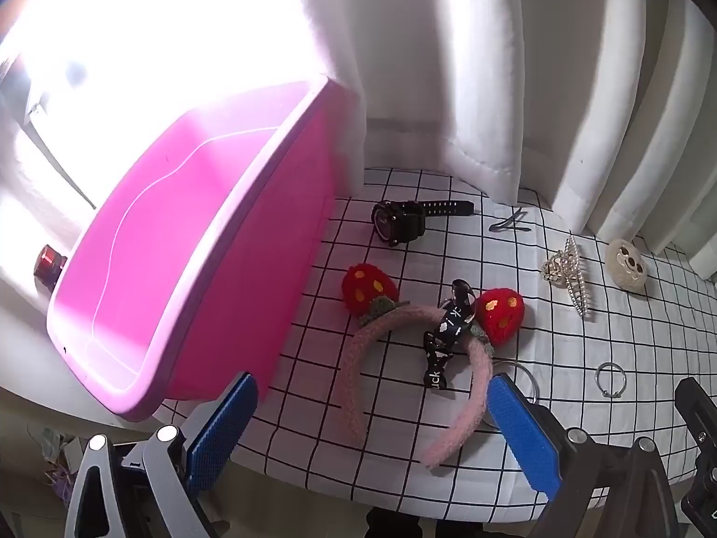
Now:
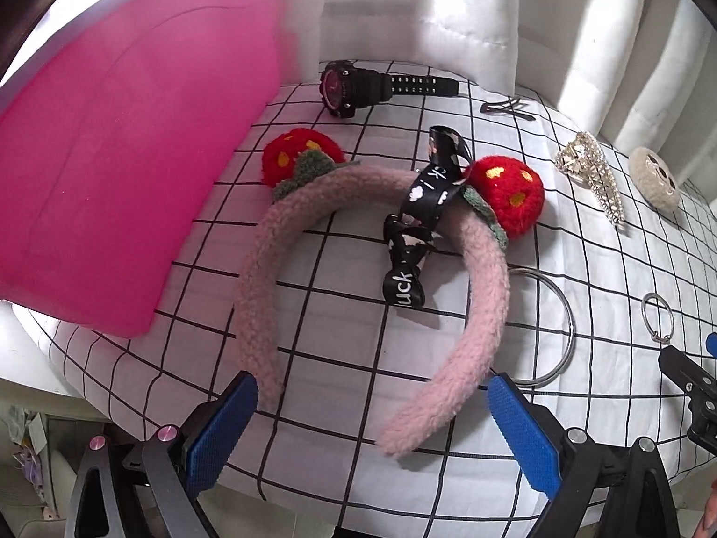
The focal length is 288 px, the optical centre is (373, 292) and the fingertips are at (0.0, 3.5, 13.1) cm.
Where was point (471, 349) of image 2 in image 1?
[470, 412]
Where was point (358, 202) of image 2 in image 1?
[408, 324]
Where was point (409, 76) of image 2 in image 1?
[436, 201]
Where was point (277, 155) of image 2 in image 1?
[354, 291]
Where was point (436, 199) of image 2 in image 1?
[454, 331]
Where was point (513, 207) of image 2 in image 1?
[501, 328]
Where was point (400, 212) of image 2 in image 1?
[434, 335]
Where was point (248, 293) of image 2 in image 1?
[348, 385]
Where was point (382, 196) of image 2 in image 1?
[423, 323]
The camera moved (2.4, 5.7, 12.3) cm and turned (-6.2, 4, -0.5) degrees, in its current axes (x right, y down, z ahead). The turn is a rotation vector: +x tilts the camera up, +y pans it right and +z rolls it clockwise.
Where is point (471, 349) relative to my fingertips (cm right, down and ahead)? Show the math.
Same point in image 1: (470, 412)
Lens distortion: too large to triangulate
Depth by eye ≈ 12.9 cm
Right of the camera ≈ 4.6 cm
Down from the camera ≈ 2.7 cm
From the fingertips = (right, down, depth) - fingertips = (4.6, 2.7, 12.9) - (0.0, 3.5, 13.1) = (4.6, -0.8, -0.2) cm
Between the fingers? maybe
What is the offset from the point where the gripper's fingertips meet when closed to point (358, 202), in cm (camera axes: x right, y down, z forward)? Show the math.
Same point in image 1: (408, 324)
Lens distortion: small
Corrected for the turn = (408, 324) rotated by (6.2, -4, 0.5) degrees = (387, 293)
Shift in y = 293 - 202 = 91 px
Pixels from centre = 293 - 292 = 1 px
Depth = (focal length × move down - pixels from centre × move ahead) / shift = (288 × 5.7 - 1 × 12.3) / 91 = (1641.6 - 12.3) / 91 = 1629.3 / 91 = 17.9 cm
Right of the camera ≈ -1.0 cm
Down from the camera ≈ -5.8 cm
From the fingertips = (right, down, depth) - fingertips = (-1.0, -5.8, 17.9) - (0.0, 3.5, 13.1) = (-1.0, -9.3, 4.8) cm
Between the fingers? no
